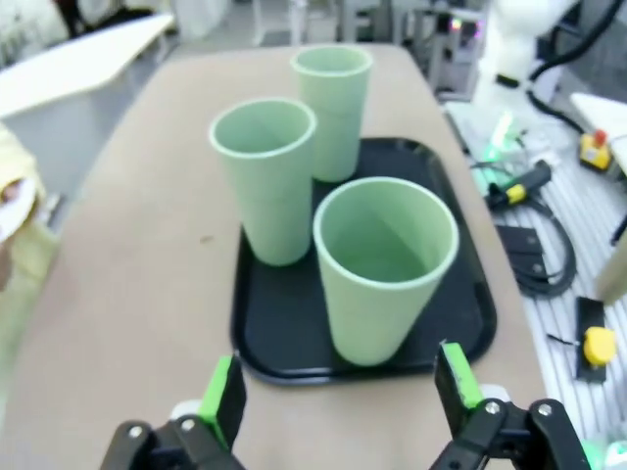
Q: 5 in of clearance, enough for the cup at <260, 137>? Reply YES or NO.
A: YES
